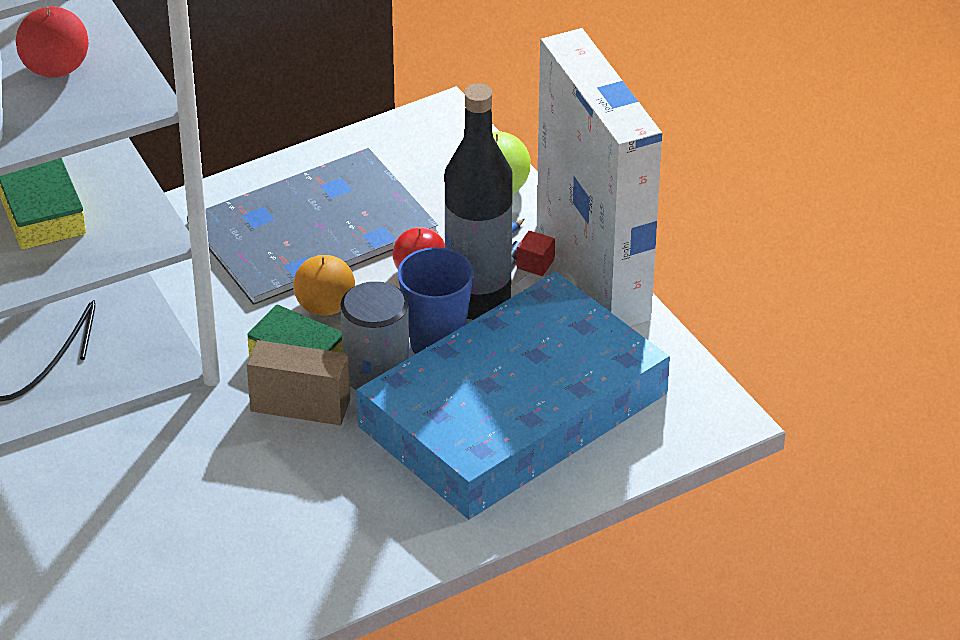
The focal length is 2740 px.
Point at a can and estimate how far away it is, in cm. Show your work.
Location: (374, 330)
Endpoints: (373, 281), (377, 376)
Apparent span = √((377 - 373)² + (376 - 281)²) = 95 px
True span ≈ 10.5 cm
Depth = focal length · true span / apparent span = 2740 · 10.5 / 95 = 302.8 cm
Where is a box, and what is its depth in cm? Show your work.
Location: (512, 393)
Endpoints: (401, 462), (622, 321)
Apparent span = √((622 - 401)² + (462 - 321)²) = 262 px
True span ≈ 30.1 cm
Depth = focal length · true span / apparent span = 2740 · 30.1 / 262 = 314.8 cm
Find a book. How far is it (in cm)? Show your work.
Location: (311, 222)
Endpoints: (218, 261), (404, 188)
Apparent span = √((404 - 218)² + (261 - 188)²) = 200 px
True span ≈ 25.0 cm
Depth = focal length · true span / apparent span = 2740 · 25.0 / 200 = 342.5 cm
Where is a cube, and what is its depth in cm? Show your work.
Location: (535, 253)
Endpoints: (530, 271), (541, 234)
Apparent span = √((541 - 530)² + (271 - 234)²) = 39 px
True span ≈ 4.5 cm
Depth = focal length · true span / apparent span = 2740 · 4.5 / 39 = 316.2 cm
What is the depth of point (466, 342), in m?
3.026
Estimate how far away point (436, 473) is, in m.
2.917
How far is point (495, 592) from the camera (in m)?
3.808
